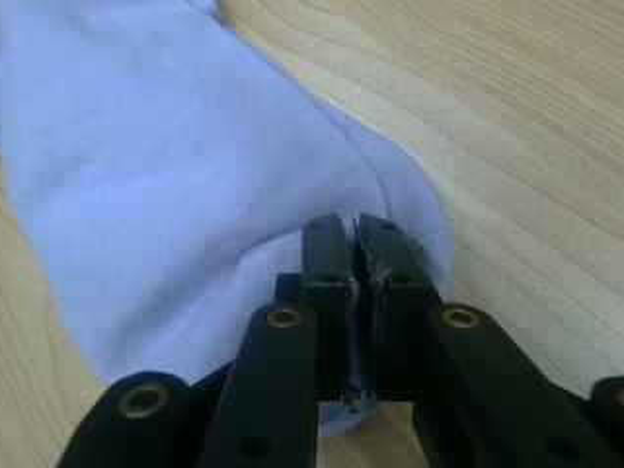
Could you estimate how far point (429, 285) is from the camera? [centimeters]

~7.5 cm

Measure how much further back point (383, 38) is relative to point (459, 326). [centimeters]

~6.8 cm

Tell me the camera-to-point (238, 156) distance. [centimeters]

~10.1 cm

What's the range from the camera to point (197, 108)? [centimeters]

~10.7 cm

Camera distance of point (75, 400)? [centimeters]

~11.5 cm

